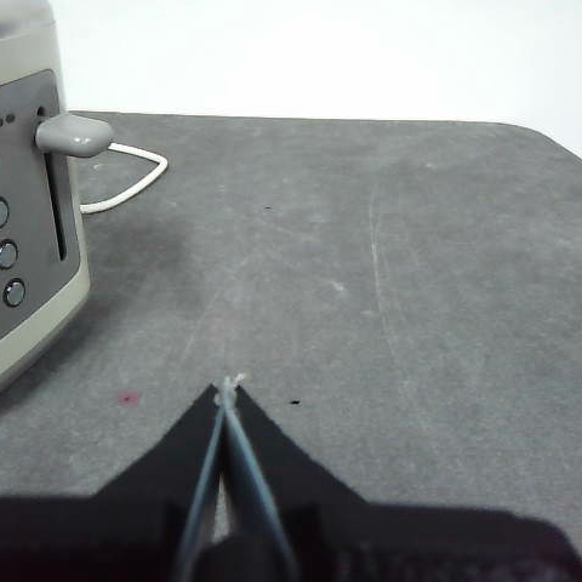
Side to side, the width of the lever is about 3.2 cm.
